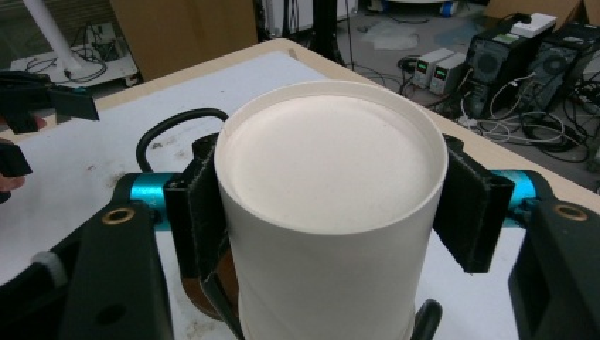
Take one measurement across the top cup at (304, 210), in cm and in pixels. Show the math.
Real size ≈ 5.1 cm
Edges: (225, 210), (435, 210)
Size in pixels = 435 - 225 = 210 px
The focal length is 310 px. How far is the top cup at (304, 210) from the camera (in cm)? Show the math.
Depth = focal length * real size / size in pixels = 310 * 5.1 / 210 = 7.5 cm
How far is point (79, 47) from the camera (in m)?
2.057
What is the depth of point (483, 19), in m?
2.471
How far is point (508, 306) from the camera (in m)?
0.236
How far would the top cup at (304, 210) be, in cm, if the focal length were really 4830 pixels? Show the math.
Depth = focal length * real size / size in pixels = 4830 * 5.1 / 210 = 117.3 cm
